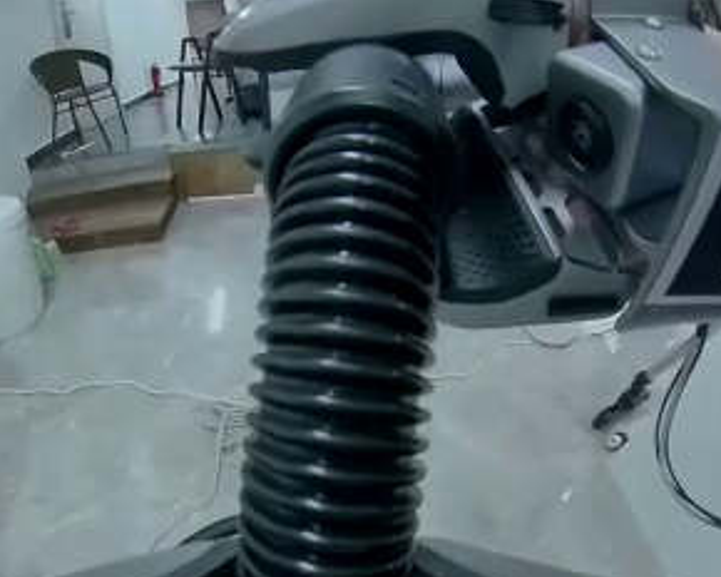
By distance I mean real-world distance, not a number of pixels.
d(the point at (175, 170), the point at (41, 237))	0.82 metres
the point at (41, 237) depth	1.51 metres
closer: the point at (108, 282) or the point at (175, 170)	the point at (108, 282)
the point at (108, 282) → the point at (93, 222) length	0.49 metres
